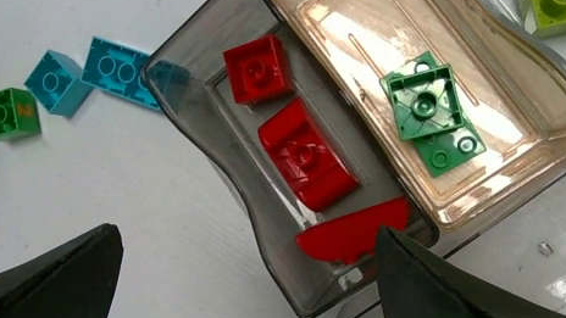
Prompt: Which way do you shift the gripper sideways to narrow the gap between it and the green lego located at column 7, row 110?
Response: left

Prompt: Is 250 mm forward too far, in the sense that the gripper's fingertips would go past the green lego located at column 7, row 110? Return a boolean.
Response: True

